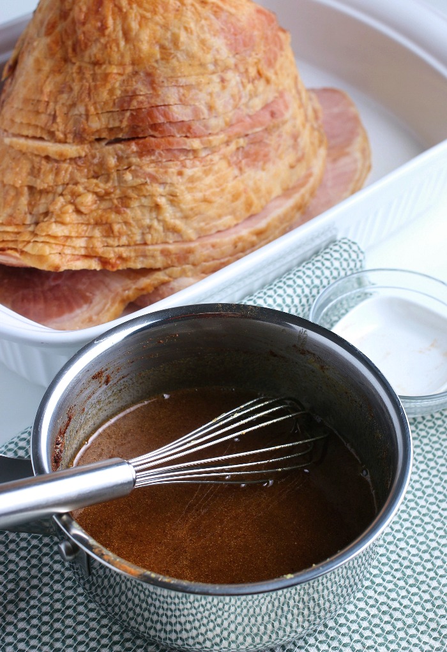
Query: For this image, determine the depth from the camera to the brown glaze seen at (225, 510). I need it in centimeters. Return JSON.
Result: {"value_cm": 49.4}
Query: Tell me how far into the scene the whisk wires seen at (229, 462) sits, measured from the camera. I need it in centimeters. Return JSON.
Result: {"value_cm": 51.9}
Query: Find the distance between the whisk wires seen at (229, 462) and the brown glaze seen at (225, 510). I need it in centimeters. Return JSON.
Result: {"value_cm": 3.2}
